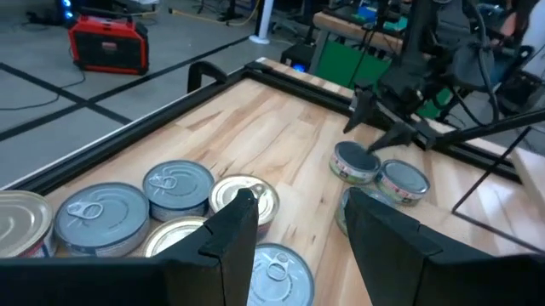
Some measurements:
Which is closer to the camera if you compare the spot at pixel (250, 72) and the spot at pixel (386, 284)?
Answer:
the spot at pixel (386, 284)
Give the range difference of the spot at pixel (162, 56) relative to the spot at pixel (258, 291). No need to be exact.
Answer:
roughly 2.5 m
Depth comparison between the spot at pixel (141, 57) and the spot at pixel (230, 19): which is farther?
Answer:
the spot at pixel (230, 19)
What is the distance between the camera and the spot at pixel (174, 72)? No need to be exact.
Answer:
roughly 2.6 m
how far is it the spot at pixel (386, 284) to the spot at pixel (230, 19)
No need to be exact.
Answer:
roughly 4.8 m
